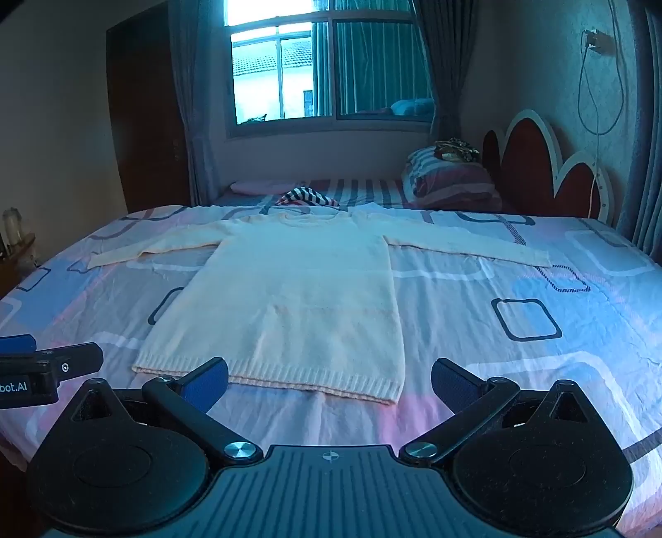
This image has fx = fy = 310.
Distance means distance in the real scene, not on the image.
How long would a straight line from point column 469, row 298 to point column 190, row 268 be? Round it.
21 in
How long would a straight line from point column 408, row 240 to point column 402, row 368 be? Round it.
15 in
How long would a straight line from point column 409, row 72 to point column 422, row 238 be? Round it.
78 in
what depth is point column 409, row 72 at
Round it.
74 in
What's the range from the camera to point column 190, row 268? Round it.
23 in
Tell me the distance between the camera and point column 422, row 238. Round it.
26 in
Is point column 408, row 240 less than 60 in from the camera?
Yes
